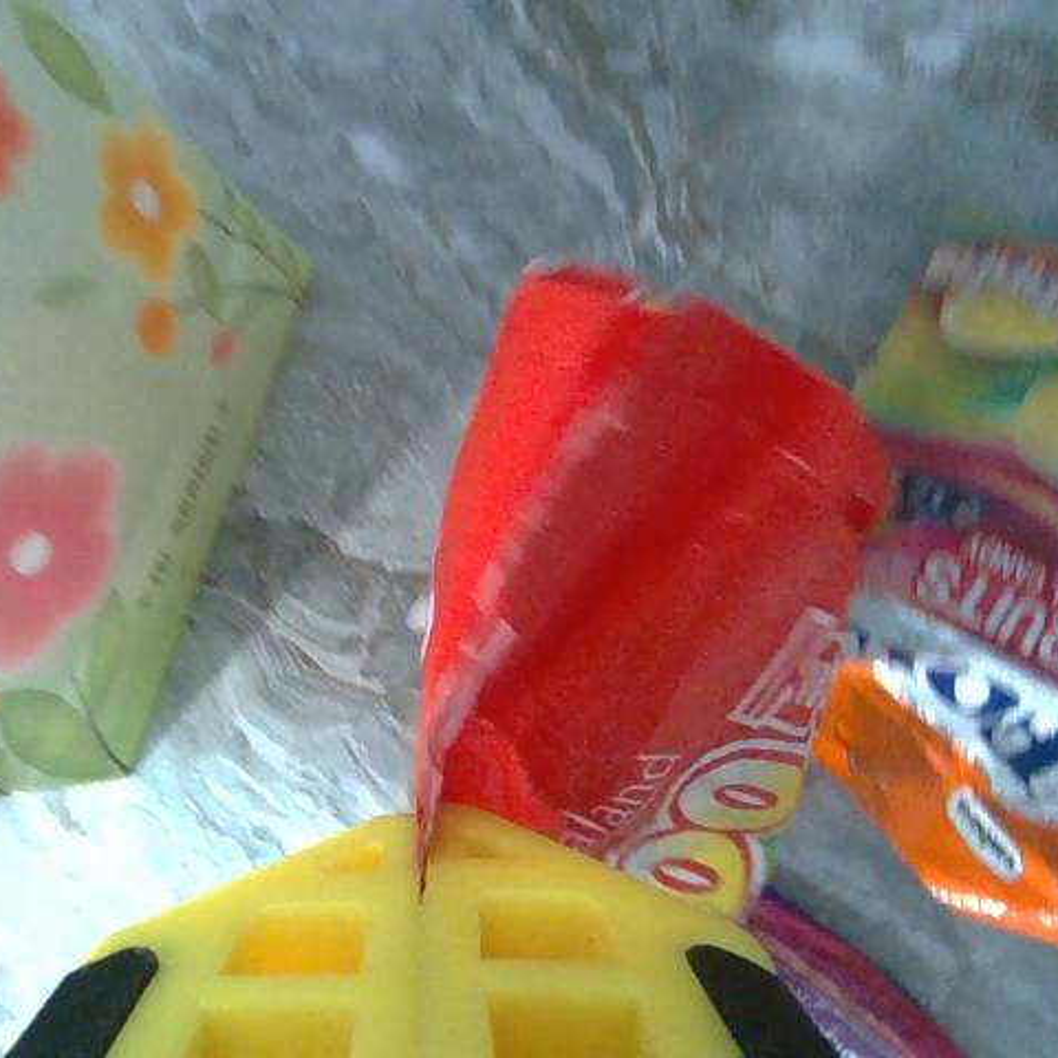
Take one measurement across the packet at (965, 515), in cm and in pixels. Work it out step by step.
Real size ≈ 17.2 cm
Edge pixels: (965, 239), (965, 911)
Size in the image = 911 − 239 = 672 px
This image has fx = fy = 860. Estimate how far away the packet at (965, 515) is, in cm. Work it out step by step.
Depth = focal length × real size ÷ size in the image = 860 × 17.2 ÷ 672 = 22.0 cm
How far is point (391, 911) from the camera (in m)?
0.069
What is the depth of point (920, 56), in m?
0.263
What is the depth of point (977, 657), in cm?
19.6
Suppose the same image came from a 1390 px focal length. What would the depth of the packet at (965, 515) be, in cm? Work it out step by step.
Depth = focal length × real size ÷ size in the image = 1390 × 17.2 ÷ 672 = 35.6 cm
